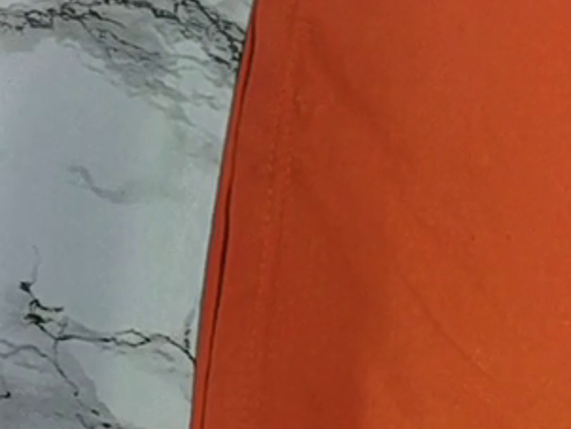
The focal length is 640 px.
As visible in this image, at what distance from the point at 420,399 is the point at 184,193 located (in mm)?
101

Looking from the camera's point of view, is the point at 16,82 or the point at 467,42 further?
the point at 467,42

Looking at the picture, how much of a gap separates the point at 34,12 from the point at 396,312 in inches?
6.00

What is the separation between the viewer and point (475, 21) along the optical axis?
0.211 metres

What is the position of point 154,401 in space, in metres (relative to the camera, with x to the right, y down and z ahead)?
(-0.042, 0.058, 0.191)

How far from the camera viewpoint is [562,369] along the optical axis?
0.209 meters

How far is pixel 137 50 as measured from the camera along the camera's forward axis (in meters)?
0.195

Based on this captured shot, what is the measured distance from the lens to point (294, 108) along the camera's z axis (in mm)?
197

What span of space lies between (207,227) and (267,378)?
0.165 feet

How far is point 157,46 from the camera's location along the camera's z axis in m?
0.196

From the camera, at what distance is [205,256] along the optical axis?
0.641 ft

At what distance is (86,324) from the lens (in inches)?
7.43

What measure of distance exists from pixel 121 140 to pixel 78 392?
7.9 centimetres

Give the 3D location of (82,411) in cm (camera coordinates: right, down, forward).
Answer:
(-6.4, 6.1, 18.7)

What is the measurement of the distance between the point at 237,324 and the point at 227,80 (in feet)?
0.249

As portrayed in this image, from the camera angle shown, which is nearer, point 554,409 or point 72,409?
point 72,409

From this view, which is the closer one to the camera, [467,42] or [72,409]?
[72,409]

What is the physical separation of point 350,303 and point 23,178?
0.110 m

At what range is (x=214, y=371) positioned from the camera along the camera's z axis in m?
0.191

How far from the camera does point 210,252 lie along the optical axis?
19.4 centimetres

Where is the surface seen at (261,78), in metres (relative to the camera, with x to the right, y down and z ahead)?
(-0.008, -0.042, 0.196)
